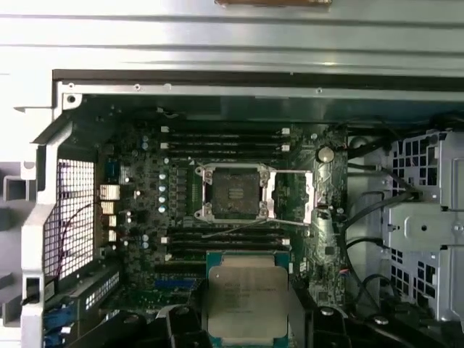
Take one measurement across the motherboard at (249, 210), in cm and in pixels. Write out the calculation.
Physical span ≈ 28.9 cm
Edge pixels: (113, 215), (343, 208)
Span in pixels = √((343 − 113)² + (215 − 208)²) = 230 px
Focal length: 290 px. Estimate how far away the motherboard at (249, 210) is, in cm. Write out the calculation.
Distance from the camera = focal length × physical span / span in pixels = 290 × 28.9 / 230 = 36.4 cm
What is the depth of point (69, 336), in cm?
25.4
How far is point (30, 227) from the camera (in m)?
0.213
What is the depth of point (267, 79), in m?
0.216
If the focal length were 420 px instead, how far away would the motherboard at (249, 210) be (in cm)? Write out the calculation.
Distance from the camera = focal length × physical span / span in pixels = 420 × 28.9 / 230 = 52.8 cm
